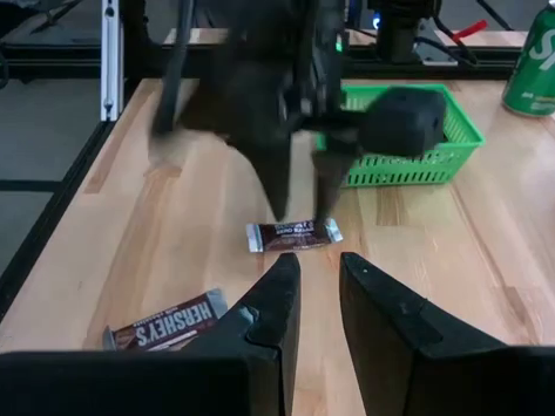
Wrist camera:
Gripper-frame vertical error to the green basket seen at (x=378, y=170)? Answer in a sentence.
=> For the arm to point straight at the green basket seen at (x=378, y=170), its up/down shift in the end effector's frame is 3.7cm down.
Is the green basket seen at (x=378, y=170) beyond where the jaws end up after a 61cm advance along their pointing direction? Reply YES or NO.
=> NO.
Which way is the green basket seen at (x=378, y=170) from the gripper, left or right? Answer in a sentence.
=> Aligning the TCP with the green basket seen at (x=378, y=170) requires a shift to the right.
